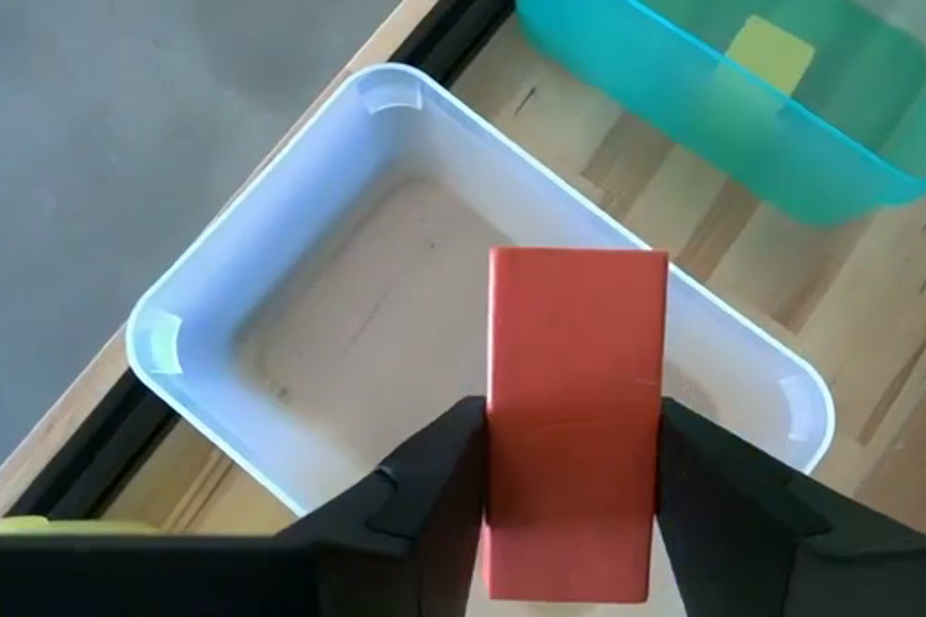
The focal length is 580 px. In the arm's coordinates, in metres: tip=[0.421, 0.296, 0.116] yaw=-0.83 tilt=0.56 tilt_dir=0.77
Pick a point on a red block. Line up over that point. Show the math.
Red block: at (575, 419)
Going straight down, the gripper lands at: (575, 427)
Gap right in the image ≈ -0.001 m
Gap up in the image ≈ 0.001 m
Image right, in the arm's axes = (cos(yaw), sin(yaw)) = (cos(-0.83), sin(-0.83)) = (0.675, -0.738)
Image up, in the arm's axes = (-sin(yaw), cos(yaw)) = (0.738, 0.675)
Move = gap right × image right + gap up × image up = -0.001 × (0.675, -0.738) + 0.001 × (0.738, 0.675) = (0.000, 0.001) m
New position = tip + move = (0.421, 0.296) + (0.000, 0.001) = (0.421, 0.297) m
Length of the move = √(0.000² + 0.001²) = 0.001 m
Lined up before moving (within 0.02 m)? 0.001 < 0.02, so yes
